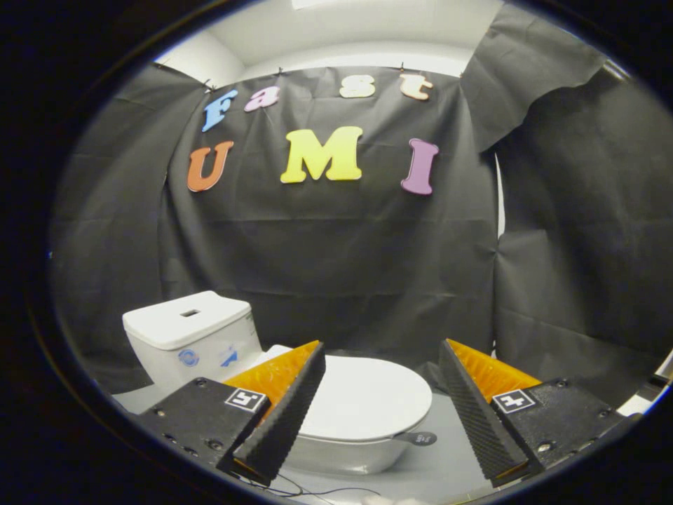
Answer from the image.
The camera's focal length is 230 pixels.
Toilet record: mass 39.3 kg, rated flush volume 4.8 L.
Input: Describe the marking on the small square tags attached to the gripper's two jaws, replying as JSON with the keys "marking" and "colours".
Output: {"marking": "blocky square marker pattern", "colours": ["black", "white"]}
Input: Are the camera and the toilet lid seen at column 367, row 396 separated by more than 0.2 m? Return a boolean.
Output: True
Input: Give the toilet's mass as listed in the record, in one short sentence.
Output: The toilet's listed mass is 39.3 kg.
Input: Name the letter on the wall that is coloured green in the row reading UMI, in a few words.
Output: None is green; the M is yellow.
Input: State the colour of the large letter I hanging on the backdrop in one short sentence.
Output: The large letter I is purple.
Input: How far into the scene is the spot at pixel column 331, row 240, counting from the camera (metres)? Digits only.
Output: 1.035
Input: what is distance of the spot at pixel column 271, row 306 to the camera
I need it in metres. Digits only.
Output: 1.117
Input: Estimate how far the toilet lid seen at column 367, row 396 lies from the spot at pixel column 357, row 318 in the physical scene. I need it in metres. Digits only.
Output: 0.667
